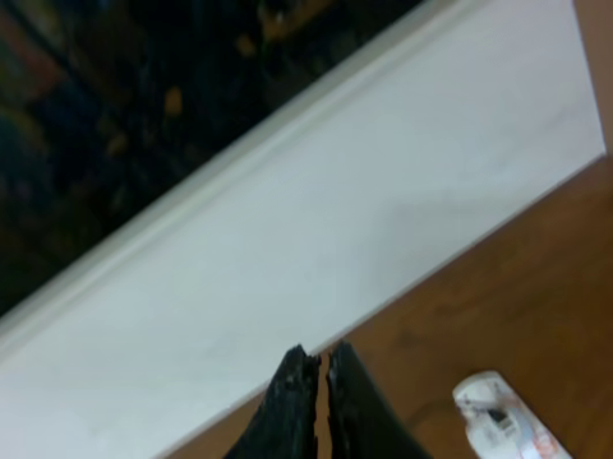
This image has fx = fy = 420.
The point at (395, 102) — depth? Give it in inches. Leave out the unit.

21.6

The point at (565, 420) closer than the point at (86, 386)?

Yes.

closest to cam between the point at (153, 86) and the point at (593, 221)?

point at (593, 221)

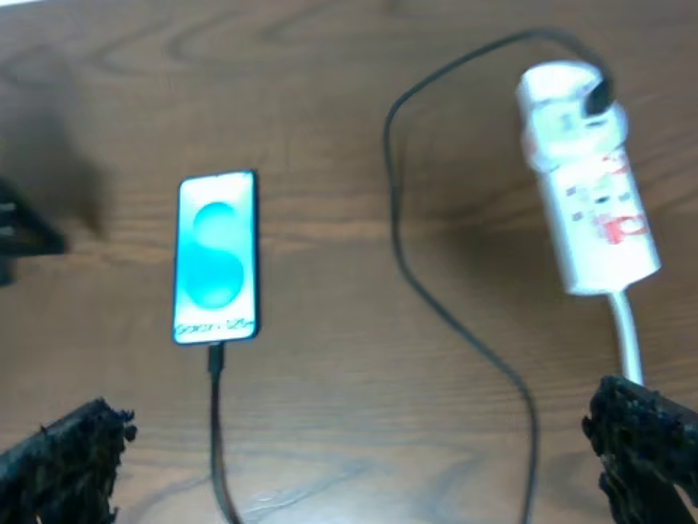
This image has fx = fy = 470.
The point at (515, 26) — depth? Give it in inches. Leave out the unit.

18.4

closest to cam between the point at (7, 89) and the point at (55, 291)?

point at (55, 291)

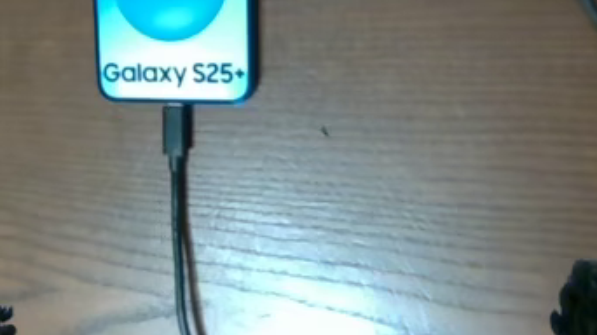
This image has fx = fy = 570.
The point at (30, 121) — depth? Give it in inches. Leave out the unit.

10.6

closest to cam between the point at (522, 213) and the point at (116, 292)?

point at (522, 213)

